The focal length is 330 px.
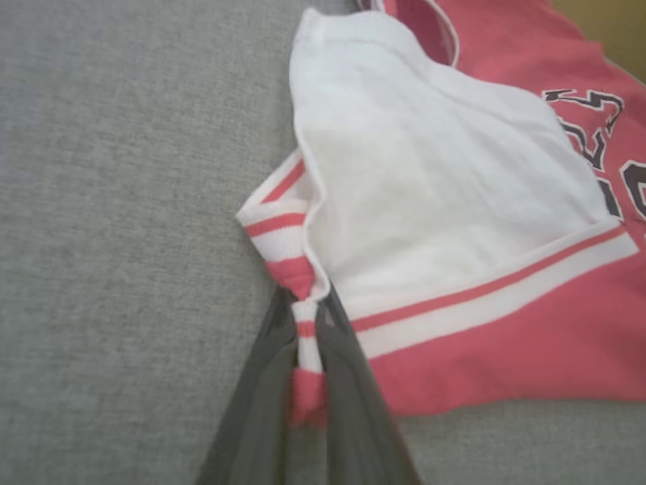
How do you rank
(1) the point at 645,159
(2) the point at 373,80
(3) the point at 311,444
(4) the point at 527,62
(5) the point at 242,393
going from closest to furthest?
(5) the point at 242,393
(3) the point at 311,444
(2) the point at 373,80
(4) the point at 527,62
(1) the point at 645,159

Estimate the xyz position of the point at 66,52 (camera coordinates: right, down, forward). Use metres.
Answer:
(-0.081, -0.060, 0.098)

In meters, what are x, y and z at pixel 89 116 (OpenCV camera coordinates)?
(-0.069, -0.038, 0.093)

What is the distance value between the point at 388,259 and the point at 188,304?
0.063 meters

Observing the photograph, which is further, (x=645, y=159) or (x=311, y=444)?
(x=645, y=159)

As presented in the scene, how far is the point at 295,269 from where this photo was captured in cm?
9.1

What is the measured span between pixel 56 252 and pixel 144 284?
0.023 meters

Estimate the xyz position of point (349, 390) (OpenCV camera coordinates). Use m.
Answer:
(0.005, 0.030, 0.066)

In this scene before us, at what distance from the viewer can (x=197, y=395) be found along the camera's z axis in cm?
8.0

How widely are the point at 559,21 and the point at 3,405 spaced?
13.02 inches

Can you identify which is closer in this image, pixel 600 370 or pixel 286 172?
pixel 286 172

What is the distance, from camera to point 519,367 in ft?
0.360

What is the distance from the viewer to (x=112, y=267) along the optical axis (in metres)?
0.082

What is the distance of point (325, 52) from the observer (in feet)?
0.388

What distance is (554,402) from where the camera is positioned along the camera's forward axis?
0.413ft

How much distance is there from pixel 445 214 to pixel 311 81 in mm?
64

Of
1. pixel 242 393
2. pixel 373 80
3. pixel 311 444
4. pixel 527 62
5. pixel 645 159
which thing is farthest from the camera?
pixel 645 159

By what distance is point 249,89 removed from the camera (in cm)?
11.9

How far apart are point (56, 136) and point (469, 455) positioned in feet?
0.524

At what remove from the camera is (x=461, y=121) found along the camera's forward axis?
125mm

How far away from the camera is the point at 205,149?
103 millimetres

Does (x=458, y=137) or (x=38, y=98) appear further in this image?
(x=458, y=137)

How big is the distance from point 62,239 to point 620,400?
210 millimetres
